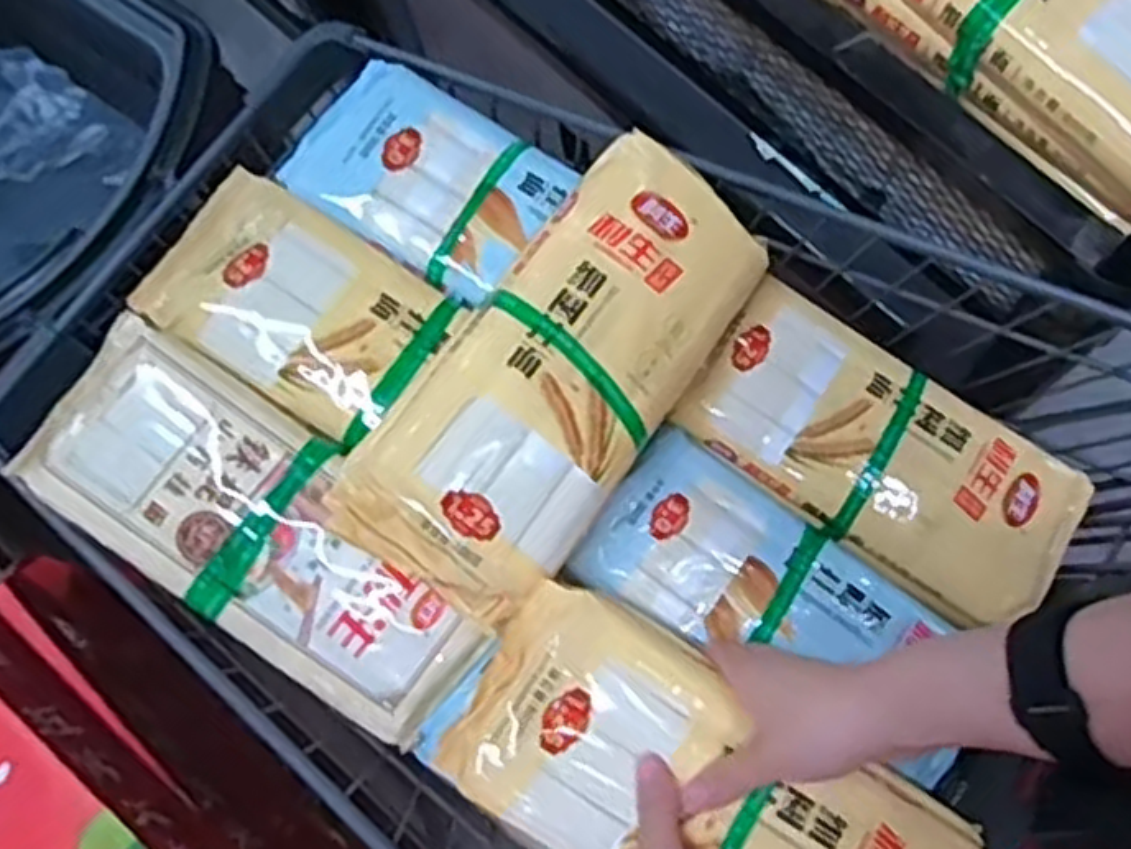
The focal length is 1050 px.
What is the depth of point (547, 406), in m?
0.531
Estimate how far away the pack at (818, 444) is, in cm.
65.6
